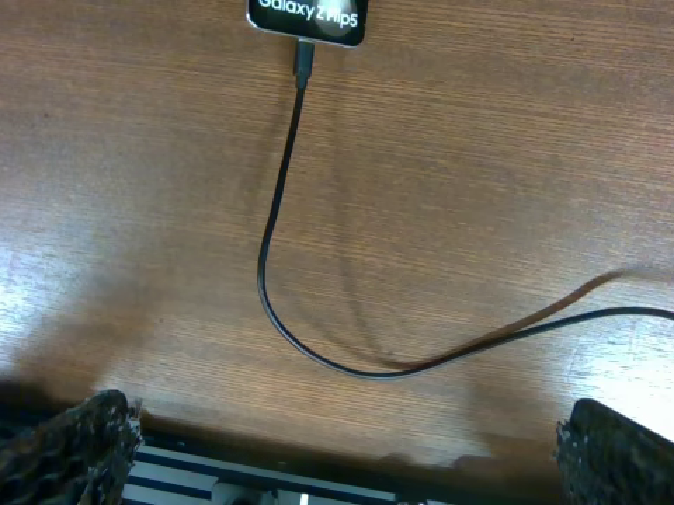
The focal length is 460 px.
Query: How far off are the gripper fingertips from the phone at pixel [315, 20] in centimetres?
Result: About 23.7 centimeters.
